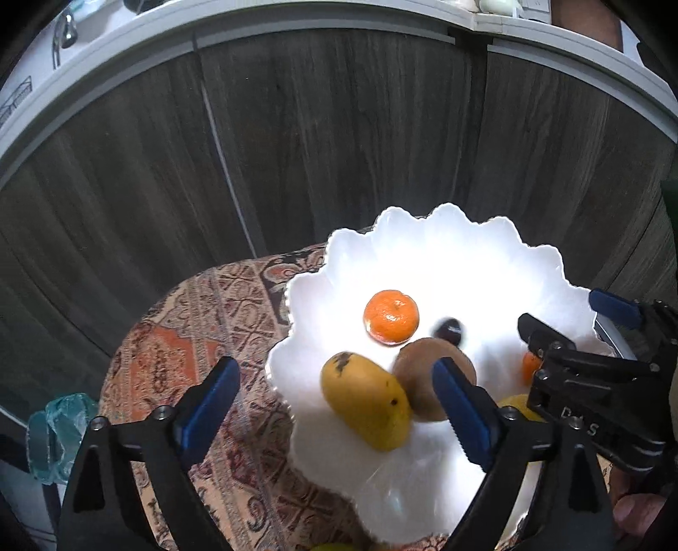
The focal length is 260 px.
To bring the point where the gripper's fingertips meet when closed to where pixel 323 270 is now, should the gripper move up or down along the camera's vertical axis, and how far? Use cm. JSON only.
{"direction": "up", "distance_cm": 4.9}

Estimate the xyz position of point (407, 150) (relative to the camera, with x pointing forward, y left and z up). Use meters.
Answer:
(0.395, -0.123, 0.237)

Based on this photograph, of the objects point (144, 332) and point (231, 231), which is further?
point (231, 231)

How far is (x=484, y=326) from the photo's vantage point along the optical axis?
22.1 cm

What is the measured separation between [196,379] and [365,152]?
0.38 metres

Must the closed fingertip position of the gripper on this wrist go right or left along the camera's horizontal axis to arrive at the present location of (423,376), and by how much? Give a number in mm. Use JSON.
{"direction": "right", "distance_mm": 55}

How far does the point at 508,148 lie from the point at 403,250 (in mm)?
325

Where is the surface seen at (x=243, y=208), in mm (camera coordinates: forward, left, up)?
(347, 134, 115)

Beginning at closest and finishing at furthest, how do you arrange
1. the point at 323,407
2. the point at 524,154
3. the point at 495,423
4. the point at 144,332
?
the point at 495,423 → the point at 323,407 → the point at 144,332 → the point at 524,154

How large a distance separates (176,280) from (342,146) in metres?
0.34

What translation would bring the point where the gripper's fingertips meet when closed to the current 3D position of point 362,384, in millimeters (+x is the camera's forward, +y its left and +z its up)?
(20, -16, -24)

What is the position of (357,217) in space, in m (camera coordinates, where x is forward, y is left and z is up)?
(0.454, -0.038, 0.126)

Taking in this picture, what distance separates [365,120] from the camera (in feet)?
1.07

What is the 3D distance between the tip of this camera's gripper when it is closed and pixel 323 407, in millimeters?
54

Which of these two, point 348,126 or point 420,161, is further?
point 420,161

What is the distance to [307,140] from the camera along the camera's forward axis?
0.32 meters

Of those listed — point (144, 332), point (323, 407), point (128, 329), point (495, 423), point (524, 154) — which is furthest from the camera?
point (128, 329)

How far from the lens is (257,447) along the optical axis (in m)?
0.17

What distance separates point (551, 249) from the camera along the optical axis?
0.629ft

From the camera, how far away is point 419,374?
15.1 centimetres

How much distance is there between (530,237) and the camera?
370 mm

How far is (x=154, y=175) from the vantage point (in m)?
0.25

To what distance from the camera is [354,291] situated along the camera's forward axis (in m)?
0.23

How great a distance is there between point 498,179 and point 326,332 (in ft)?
1.42

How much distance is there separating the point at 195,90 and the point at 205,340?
28.3 cm

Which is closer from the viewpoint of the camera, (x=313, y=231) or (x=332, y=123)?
(x=332, y=123)

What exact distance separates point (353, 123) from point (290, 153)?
0.10m
